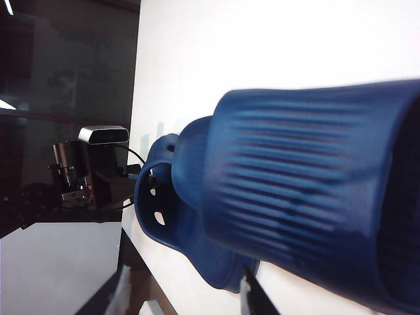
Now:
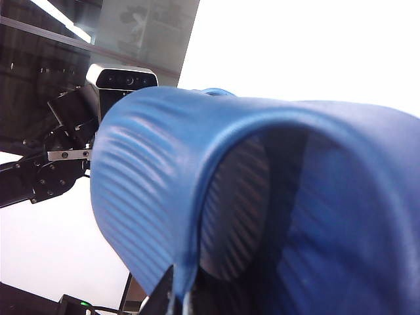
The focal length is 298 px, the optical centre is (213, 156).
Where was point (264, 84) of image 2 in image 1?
[202, 93]
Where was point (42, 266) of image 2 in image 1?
out of view
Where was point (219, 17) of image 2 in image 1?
[156, 60]
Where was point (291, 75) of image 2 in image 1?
[217, 81]
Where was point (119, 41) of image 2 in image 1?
[51, 105]
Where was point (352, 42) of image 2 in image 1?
[244, 53]
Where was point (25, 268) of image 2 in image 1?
out of view
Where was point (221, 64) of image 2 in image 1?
[166, 92]
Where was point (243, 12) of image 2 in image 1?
[175, 52]
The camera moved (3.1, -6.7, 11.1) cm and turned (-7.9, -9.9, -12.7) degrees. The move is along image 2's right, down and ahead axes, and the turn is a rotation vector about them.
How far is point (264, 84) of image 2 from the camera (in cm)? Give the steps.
In image 1: (202, 93)
Lens distortion: small
Corrected for the turn = (202, 93) rotated by (7.9, 9.9, 12.7) degrees = (274, 53)
Parallax in y = 53 - 84 = -31 px
Pixels from centre = 53 - 156 = -103 px
Depth = (focal length * move down - pixels from centre * move ahead) / parallax = (298 * (-6.7) - (-103) * 11.1) / (-31) = (-1996.6 - (-1143.3)) / (-31) = -853.3 / (-31) = 27.5 cm
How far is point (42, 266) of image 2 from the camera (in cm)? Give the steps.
In image 1: out of view, so can't triangulate
Depth: about 104.2 cm
